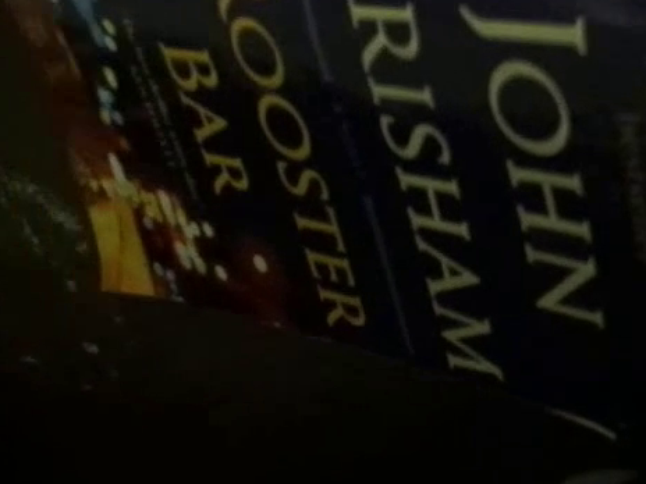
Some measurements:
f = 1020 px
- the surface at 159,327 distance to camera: 326 millimeters
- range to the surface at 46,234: 329 millimeters
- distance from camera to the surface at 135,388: 341 millimeters
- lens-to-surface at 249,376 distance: 319 millimeters
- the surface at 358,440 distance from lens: 312 millimeters
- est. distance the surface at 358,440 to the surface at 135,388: 76 millimeters
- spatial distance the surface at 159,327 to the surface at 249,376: 31 millimeters
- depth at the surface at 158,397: 338 millimeters
